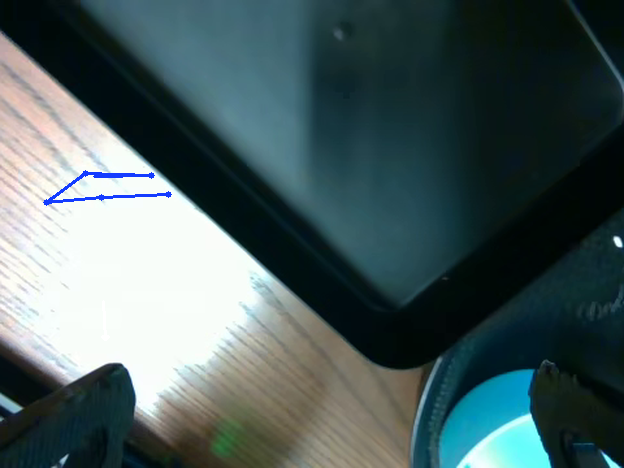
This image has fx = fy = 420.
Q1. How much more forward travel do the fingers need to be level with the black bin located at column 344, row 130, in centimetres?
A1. 13.2 cm

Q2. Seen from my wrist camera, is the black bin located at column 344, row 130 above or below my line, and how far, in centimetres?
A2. Up: 2.8 cm

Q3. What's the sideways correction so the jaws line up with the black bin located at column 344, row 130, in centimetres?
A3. Right: 0.6 cm

